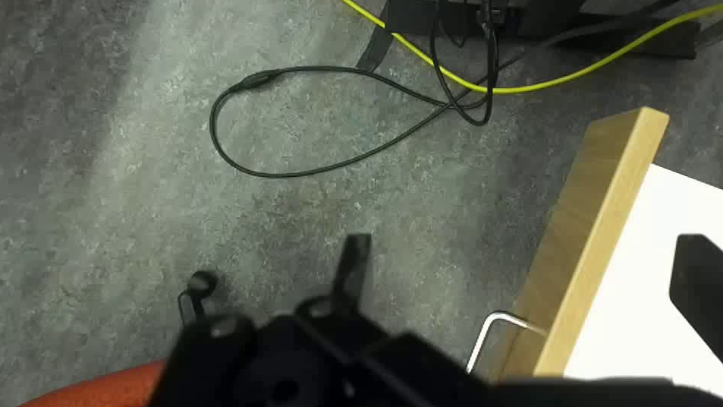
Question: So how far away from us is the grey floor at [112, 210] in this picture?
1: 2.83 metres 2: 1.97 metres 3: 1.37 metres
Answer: 3: 1.37 metres

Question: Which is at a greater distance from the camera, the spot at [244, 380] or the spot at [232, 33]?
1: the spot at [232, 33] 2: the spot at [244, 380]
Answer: 1: the spot at [232, 33]

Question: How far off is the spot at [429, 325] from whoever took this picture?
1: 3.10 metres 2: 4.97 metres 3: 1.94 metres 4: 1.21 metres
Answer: 4: 1.21 metres

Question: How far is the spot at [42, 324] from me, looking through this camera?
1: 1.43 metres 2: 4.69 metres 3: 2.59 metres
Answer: 1: 1.43 metres

